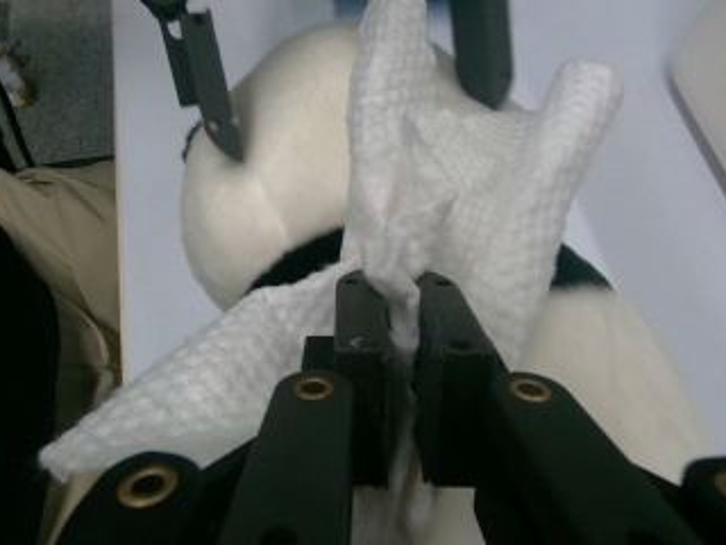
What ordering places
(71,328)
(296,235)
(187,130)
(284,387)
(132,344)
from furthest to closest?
1. (71,328)
2. (187,130)
3. (132,344)
4. (296,235)
5. (284,387)

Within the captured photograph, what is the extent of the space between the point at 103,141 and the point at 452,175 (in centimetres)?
116.0

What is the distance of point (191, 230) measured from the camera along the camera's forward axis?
15.3cm

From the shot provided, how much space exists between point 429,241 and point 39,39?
4.843ft

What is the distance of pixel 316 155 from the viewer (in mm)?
139

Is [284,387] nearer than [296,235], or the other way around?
[284,387]

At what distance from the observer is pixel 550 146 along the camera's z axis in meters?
0.13

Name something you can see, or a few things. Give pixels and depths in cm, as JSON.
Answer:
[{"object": "panda", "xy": [282, 194], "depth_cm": 14.2}, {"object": "wipe", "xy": [475, 194], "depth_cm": 13.0}]

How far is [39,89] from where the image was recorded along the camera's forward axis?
112.9 centimetres

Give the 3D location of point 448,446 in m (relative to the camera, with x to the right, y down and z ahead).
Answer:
(0.013, 0.027, 0.077)

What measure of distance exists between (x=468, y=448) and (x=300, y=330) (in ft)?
0.14

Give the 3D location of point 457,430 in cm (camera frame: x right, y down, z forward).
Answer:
(1.5, 2.4, 7.7)

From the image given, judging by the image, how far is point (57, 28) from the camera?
1213mm

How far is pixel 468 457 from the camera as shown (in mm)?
77

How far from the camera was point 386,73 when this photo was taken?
5.42 inches

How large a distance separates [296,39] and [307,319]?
108 mm

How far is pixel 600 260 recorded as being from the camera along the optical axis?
0.26 metres

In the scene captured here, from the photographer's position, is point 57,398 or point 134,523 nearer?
point 134,523
